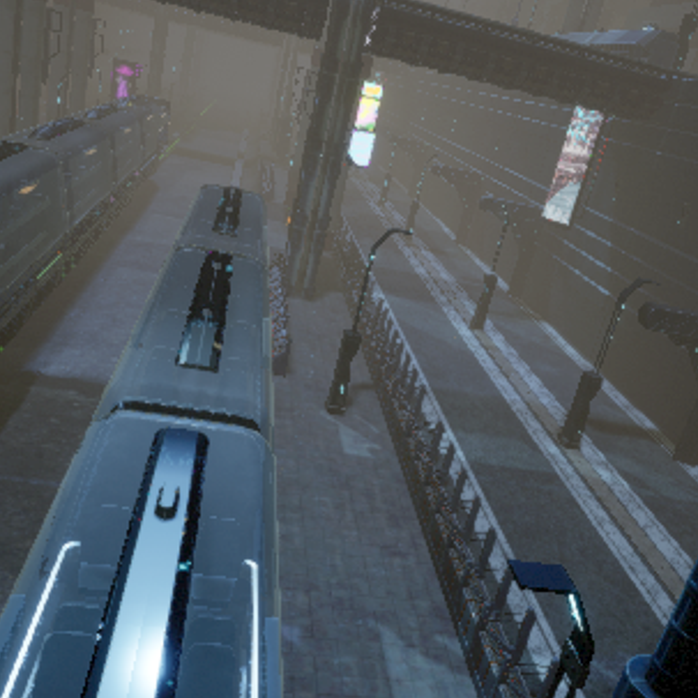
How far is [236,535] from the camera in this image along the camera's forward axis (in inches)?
332

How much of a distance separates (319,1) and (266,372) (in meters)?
13.8

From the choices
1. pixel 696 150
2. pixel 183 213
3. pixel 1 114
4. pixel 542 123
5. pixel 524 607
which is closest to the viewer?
pixel 524 607

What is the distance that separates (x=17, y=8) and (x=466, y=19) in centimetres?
2106

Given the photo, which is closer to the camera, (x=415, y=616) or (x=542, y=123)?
(x=415, y=616)

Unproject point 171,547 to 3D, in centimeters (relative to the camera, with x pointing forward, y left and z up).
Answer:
(630, 151, -169)

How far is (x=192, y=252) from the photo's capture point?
55.1 ft

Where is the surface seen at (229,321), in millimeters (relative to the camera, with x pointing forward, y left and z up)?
(16073, 2588, 598)

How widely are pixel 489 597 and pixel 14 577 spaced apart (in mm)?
9431

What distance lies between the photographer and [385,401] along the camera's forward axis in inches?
883

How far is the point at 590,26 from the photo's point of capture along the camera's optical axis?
47.7m

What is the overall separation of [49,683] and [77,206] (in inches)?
947

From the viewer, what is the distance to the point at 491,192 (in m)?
48.1

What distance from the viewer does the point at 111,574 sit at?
26.7 feet

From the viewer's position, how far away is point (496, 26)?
28353 mm

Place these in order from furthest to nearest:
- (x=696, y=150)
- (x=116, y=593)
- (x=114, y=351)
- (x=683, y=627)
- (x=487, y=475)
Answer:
(x=696, y=150), (x=114, y=351), (x=487, y=475), (x=116, y=593), (x=683, y=627)

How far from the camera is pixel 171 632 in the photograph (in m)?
5.44

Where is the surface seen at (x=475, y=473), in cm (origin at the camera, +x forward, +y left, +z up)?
(2014, -350, -342)

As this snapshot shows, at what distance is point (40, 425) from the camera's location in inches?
777

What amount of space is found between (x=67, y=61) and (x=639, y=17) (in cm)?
4164

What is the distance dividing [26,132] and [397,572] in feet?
103

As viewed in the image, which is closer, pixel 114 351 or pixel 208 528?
pixel 208 528
